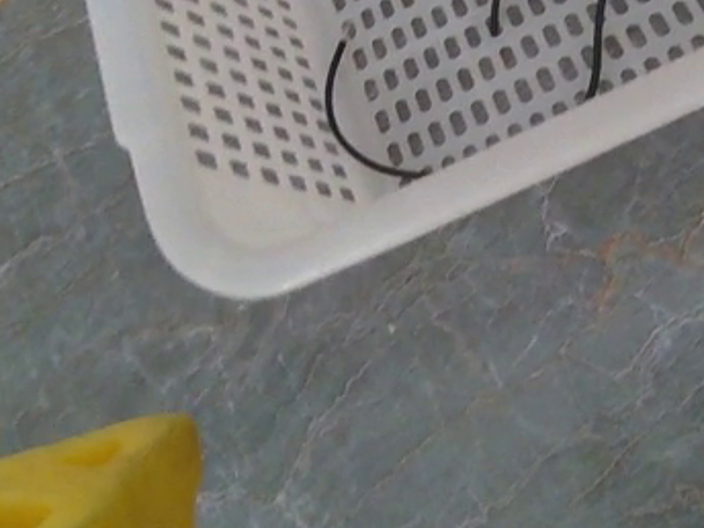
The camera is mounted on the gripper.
Please say distance from gripper finger tip until the white basket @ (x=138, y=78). Roughly is fine. Don't use digits.
One hundred eighty-seven millimetres
